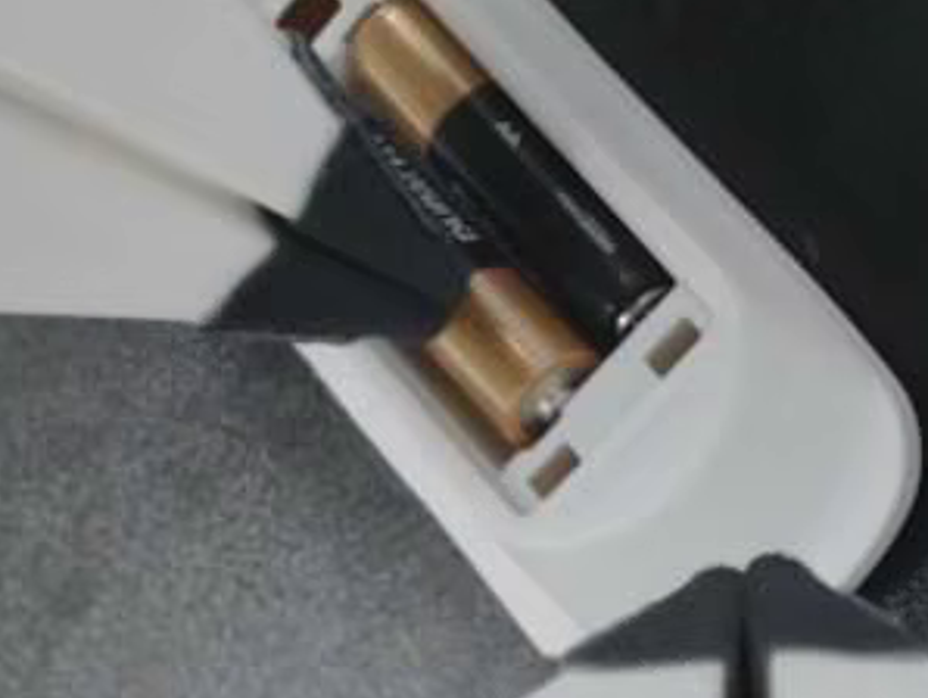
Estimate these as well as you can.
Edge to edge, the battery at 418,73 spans 0.4 inches.
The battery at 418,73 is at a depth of 9.1 inches.
